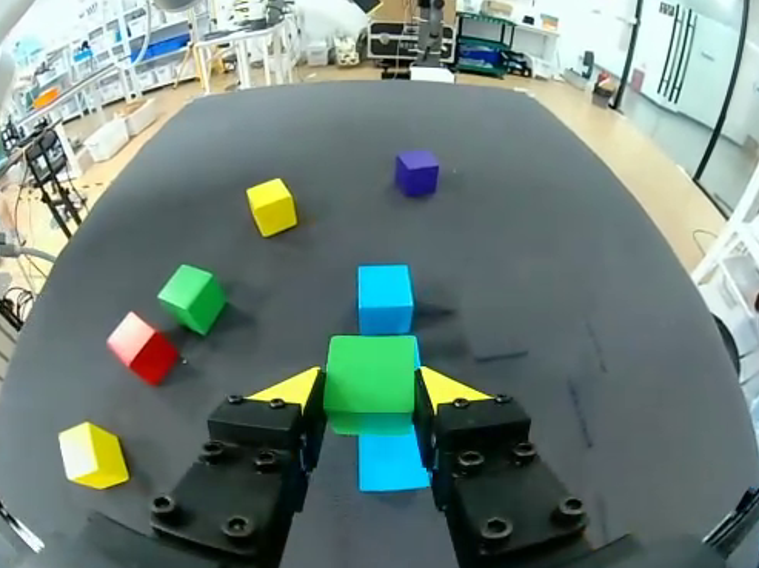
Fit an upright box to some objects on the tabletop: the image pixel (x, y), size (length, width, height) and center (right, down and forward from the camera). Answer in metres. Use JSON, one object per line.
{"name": "red cube", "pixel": [134, 342], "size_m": [0.033, 0.030, 0.030], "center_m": [-0.147, 0.047, 0.162]}

